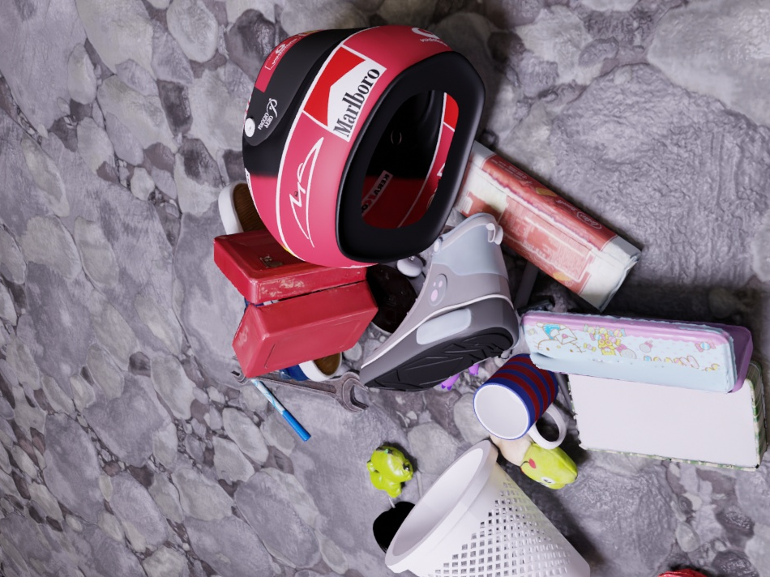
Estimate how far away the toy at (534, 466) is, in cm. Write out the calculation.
Opposite edges: (491, 436), (575, 480)
Real size ≈ 11.5 cm
Size in pixels = sqrt((575 - 491)^2 + (480 - 436)^2) = 95 px
Focal length ≈ 740 px
Depth = focal length * real size / size in pixels = 740 * 11.5 / 95 = 89.6 cm
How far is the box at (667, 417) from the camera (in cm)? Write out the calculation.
Opposite edges: (576, 428), (766, 416)
Real size ≈ 20.4 cm
Size in pixels = sqrt((766 - 576)^2 + (428 - 416)^2) = 190 px
Depth = focal length * real size / size in pixels = 740 * 20.4 / 190 = 79.5 cm
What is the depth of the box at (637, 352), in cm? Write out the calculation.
Opposite edges: (524, 336), (751, 362)
Real size ≈ 22.7 cm
Size in pixels = sqrt((751 - 524)^2 + (362 - 336)^2) = 228 px
Depth = focal length * real size / size in pixels = 740 * 22.7 / 228 = 73.7 cm
